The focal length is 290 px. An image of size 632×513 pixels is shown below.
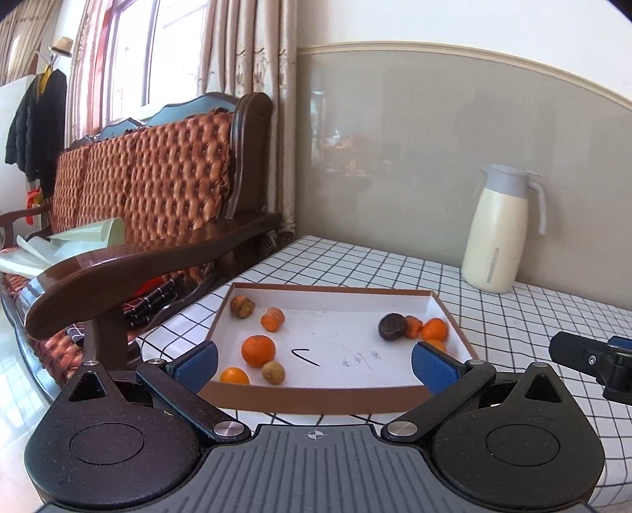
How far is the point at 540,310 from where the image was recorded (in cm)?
49.1

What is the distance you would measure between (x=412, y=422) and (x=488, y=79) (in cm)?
77.0

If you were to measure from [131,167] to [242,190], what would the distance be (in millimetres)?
526

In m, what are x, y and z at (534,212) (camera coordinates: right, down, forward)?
(0.532, -0.149, 0.566)

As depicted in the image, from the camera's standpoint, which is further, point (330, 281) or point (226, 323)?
point (330, 281)

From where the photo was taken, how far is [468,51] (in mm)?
490

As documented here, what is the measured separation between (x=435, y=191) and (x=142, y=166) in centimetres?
90.2

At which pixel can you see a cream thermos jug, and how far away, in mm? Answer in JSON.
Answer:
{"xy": [500, 233], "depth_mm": 509}

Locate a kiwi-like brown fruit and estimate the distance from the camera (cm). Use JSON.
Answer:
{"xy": [273, 372], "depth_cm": 31.5}

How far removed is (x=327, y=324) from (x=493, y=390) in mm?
364

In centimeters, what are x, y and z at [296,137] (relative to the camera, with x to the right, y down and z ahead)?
(-5.5, -38.3, 77.2)

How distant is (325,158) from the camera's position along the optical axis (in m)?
0.762

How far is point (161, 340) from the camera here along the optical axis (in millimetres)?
377

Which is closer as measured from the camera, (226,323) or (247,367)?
(247,367)

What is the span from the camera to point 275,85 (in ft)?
2.237

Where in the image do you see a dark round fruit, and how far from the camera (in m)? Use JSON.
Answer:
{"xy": [392, 326], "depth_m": 0.397}

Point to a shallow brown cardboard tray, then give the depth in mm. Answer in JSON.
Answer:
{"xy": [316, 399], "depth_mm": 276}

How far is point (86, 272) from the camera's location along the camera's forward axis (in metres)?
0.320

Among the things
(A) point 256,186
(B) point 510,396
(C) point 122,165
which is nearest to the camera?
(B) point 510,396

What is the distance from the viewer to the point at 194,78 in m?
0.755

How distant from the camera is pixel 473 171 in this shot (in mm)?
609
